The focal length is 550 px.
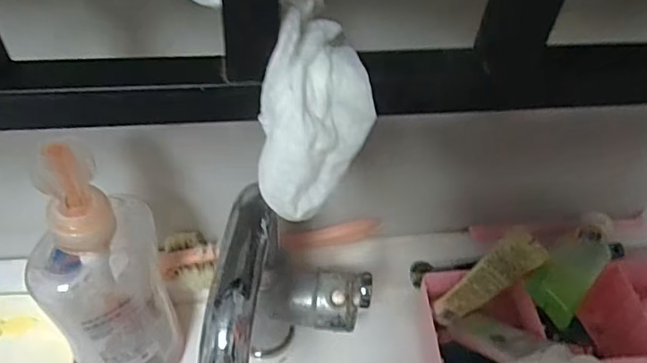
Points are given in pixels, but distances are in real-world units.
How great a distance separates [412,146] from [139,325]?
263 millimetres

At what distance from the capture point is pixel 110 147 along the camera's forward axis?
38.6 centimetres

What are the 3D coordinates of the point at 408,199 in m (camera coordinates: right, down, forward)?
(0.076, 0.016, 0.491)

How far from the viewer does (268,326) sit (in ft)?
1.360

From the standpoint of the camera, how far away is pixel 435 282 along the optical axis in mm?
469

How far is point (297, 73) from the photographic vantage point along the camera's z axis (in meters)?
0.194

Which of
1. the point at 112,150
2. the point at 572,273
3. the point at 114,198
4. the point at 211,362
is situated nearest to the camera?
the point at 211,362

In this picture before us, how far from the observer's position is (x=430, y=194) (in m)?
0.494

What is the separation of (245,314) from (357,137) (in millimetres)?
106

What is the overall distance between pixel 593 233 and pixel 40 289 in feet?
1.358

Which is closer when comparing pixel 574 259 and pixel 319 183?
pixel 319 183

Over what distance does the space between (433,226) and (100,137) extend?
0.292 meters

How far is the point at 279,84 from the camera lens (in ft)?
0.635

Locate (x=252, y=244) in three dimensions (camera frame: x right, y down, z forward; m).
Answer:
(-0.036, 0.032, 0.277)

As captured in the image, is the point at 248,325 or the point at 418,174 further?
the point at 418,174

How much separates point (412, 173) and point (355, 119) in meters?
0.285

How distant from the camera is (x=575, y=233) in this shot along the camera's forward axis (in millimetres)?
470

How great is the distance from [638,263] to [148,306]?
0.424m

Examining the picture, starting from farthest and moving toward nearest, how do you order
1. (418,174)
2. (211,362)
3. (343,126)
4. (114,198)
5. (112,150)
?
(418,174) → (112,150) → (114,198) → (211,362) → (343,126)

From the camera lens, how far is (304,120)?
0.637 ft

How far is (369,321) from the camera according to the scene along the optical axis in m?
0.477

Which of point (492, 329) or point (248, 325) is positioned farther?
point (492, 329)

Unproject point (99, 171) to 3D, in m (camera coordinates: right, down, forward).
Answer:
(-0.158, -0.007, 0.385)
